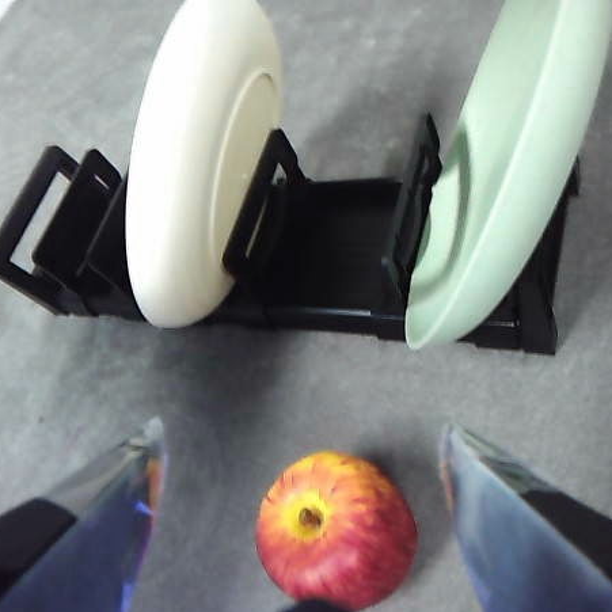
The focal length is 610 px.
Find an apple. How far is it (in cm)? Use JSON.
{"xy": [335, 527], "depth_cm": 27.3}
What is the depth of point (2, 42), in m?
0.893
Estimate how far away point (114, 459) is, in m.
0.110
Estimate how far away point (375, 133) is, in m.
0.471
